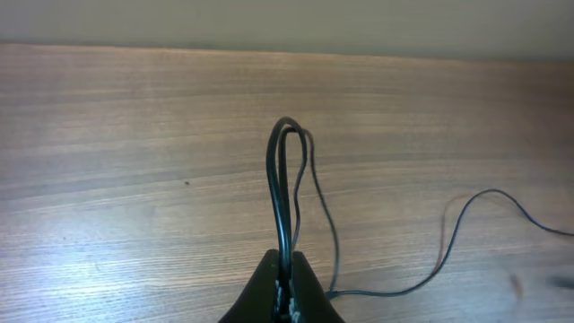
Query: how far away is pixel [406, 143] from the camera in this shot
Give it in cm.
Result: Roughly 47.2 centimetres.
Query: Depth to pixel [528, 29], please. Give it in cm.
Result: Estimated at 56.9 centimetres.
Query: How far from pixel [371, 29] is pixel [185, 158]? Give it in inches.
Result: Around 15.5 inches.
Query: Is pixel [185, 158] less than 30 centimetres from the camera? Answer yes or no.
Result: No
